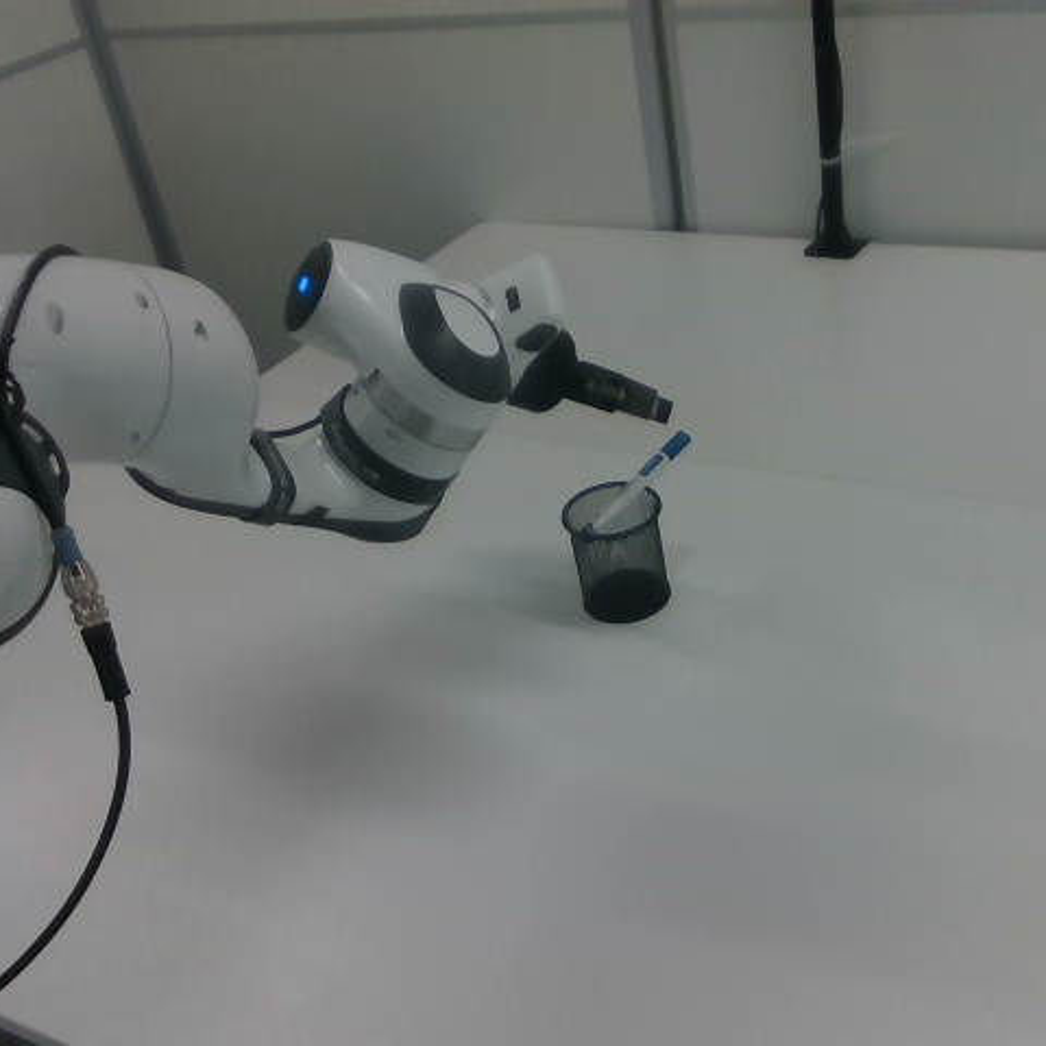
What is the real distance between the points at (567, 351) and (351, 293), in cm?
20.9
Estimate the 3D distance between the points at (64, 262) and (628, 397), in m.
0.496
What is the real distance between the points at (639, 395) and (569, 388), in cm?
6.1
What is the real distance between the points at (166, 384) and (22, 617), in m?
0.152
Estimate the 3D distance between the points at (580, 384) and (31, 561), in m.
0.555
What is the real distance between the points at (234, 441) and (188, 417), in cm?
5.2
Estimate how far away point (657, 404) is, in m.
1.146
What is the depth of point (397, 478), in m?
0.918
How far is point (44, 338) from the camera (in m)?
0.636
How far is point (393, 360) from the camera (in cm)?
89.0
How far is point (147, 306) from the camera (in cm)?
68.5
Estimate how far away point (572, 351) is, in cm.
106.9
